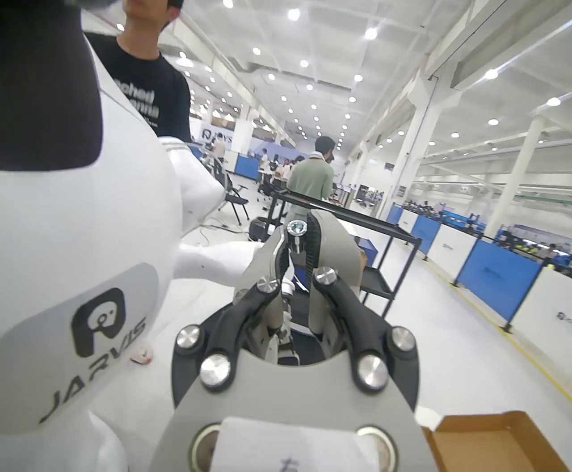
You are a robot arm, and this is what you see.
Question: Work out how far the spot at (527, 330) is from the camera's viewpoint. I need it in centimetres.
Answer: 266.5 cm

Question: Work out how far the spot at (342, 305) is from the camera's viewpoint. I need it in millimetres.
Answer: 77 mm

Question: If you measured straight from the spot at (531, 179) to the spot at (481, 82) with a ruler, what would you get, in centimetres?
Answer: 235.8 cm

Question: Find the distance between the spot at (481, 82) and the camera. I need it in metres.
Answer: 3.533 m

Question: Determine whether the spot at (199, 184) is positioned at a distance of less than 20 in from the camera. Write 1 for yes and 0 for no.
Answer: 1

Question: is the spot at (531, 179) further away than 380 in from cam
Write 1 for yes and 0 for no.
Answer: 0

